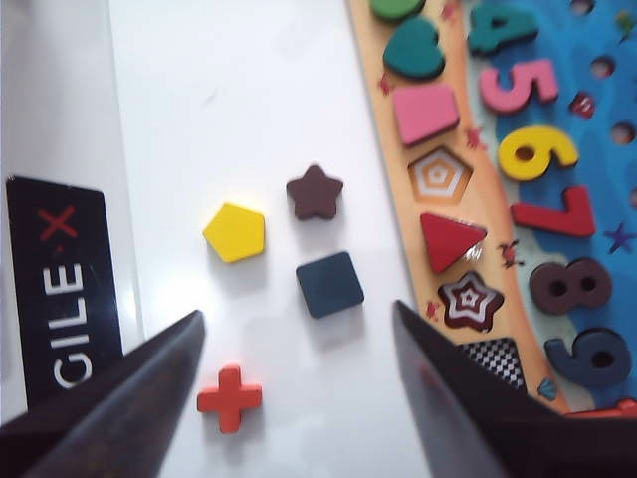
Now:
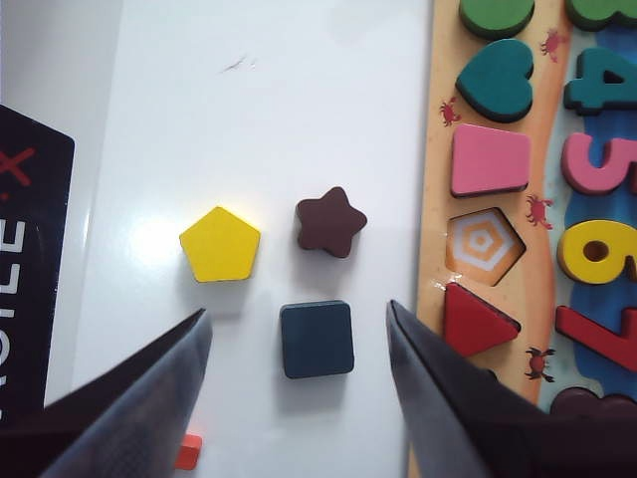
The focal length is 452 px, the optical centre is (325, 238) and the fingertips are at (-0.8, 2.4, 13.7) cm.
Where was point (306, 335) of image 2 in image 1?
[320, 283]
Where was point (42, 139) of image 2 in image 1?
[78, 199]
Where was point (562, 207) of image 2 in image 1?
[492, 129]
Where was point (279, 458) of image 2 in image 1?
[324, 385]
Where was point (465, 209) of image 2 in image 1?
[418, 154]
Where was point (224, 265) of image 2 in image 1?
[242, 245]
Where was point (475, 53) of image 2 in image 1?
[391, 35]
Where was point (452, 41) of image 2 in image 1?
[372, 32]
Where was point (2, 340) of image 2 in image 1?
[84, 360]
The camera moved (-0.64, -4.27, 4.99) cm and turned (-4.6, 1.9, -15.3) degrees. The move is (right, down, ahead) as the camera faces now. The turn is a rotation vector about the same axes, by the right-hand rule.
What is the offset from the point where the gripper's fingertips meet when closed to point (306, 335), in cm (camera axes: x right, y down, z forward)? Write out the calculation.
In image 1: (320, 283)
Lens distortion: small
Corrected for the turn = (320, 283) rotated by (4.6, -1.9, 15.3) degrees = (298, 242)
Disparity in y = 242 − 335 = -93 px
Pixels from centre = 242 − 238 = 4 px
Depth = (focal length × move down − pixels from centre × move ahead) / disparity = (452 × (-4.27) − 4 × 4.99) / (-93) = (-1930.04 − 19.96) / (-93) = -1950 / (-93) = 21.0 cm
Right of the camera = (x − centre x) × depth / focal length = (306 − 325) × 21.0 / 452 = -0.9 cm
Down from the camera = (y − centre y) × depth / focal length = (335 − 238) × 21.0 / 452 = 4.5 cm
Offset = (right, down, depth) − fingertips = (-0.9, 4.5, 21.0) − (-0.8, 2.4, 13.7) = (-0.1, 2.1, 7.3) cm
Between the fingers? no
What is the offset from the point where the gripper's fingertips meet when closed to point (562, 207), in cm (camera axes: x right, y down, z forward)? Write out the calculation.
In image 1: (492, 129)
Lens distortion: small
Corrected for the turn = (492, 129) rotated by (4.6, -1.9, 15.3) degrees = (506, 139)
Disparity in y = 139 − 207 = -68 px
Pixels from centre = 139 − 238 = -99 px
Depth = (focal length × move down − pixels from centre × move ahead) / disparity = (452 × (-4.27) − (-99) × 4.99) / (-68) = (-1930.04 − (-494.01)) / (-68) = -1436.03 / (-68) = 21.1 cm
Right of the camera = (x − centre x) × depth / focal length = (562 − 325) × 21.1 / 452 = 11.1 cm
Down from the camera = (y − centre y) × depth / focal length = (207 − 238) × 21.1 / 452 = -1.4 cm
Offset = (right, down, depth) − fingertips = (11.1, -1.4, 21.1) − (-0.8, 2.4, 13.7) = (11.9, -3.8, 7.4) cm
Between the fingers? no
